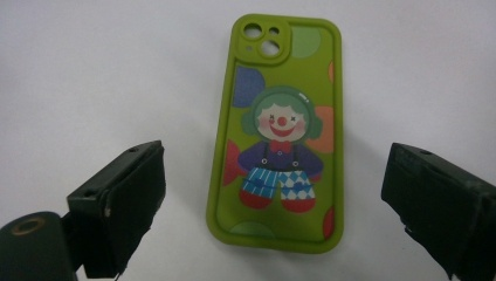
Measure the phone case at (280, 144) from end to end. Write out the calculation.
Real size ≈ 15.0 cm
Edge pixels: (272, 248), (291, 17)
Apparent size = √((291 − 272)² + (248 − 17)²) = 232 px
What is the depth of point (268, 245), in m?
0.14
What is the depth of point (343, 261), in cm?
14.3
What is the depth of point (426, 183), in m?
0.07
